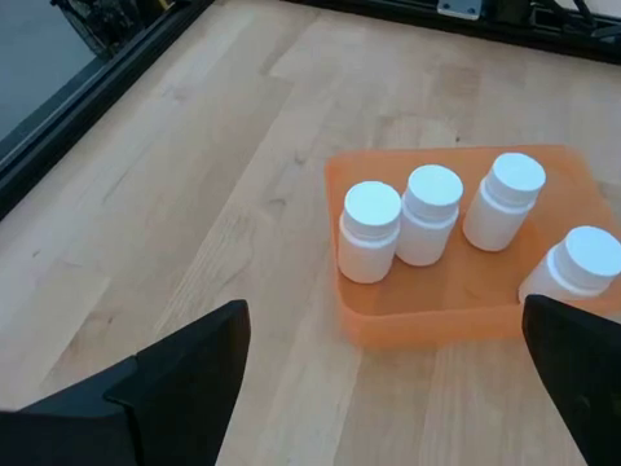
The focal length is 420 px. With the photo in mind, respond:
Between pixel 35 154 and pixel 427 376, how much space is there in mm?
358

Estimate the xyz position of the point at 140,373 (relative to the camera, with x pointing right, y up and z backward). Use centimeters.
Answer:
(-2.7, -2.3, -7.0)

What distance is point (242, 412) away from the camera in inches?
10.15

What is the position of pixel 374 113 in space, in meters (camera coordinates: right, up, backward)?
(0.065, 0.120, -0.416)

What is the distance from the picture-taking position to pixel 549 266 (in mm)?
250

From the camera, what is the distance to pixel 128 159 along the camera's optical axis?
385mm

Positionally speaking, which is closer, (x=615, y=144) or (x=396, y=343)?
(x=396, y=343)

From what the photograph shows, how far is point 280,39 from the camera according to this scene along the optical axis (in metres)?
0.493

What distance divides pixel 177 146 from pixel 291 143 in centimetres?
10.3

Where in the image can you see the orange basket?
(355, 311)

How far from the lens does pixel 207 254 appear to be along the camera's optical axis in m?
0.325

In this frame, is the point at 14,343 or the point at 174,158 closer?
the point at 14,343

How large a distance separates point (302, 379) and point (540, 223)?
229mm

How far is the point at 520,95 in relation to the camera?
0.430 meters

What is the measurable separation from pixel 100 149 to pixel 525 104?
0.419 metres

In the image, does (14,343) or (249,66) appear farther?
(249,66)

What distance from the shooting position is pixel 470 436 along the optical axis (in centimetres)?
24.3

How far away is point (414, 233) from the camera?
279 mm
